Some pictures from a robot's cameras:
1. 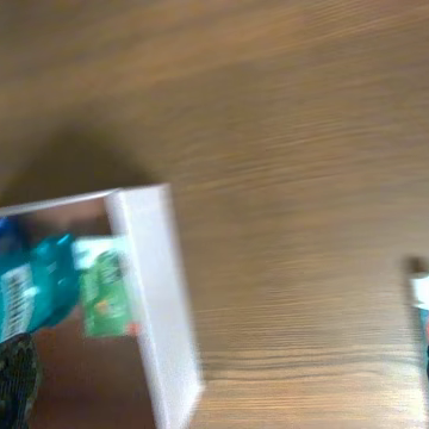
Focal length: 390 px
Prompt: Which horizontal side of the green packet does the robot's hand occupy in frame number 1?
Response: right

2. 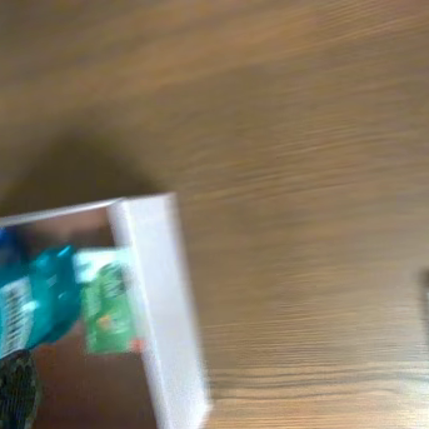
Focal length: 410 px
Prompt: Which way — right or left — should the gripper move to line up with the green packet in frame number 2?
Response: left

